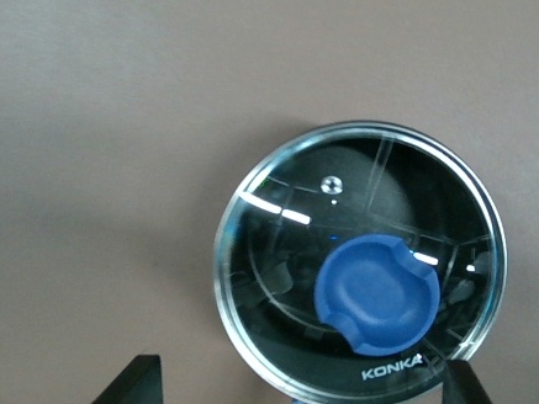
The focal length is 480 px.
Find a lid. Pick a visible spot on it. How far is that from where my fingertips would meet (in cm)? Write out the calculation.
Where the fingertips would meet: at (303, 386), depth ≈ 16.4 cm
Lid: at (358, 212), depth ≈ 33.6 cm
Forward = object depth - fingertip depth = 33.6 - 16.4 = 17.2 cm
Right of the fingertips ≈ 2.8 cm
Down from the fingertips ≈ -5.8 cm
Straight-line distance = sqrt(forward^2 + right^2 + down^2) = sqrt(17.2^2 + 2.8^2 + (-5.8)^2) = 18.4 cm
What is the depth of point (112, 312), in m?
0.349
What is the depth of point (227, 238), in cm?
26.5
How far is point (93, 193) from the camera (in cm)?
34.1
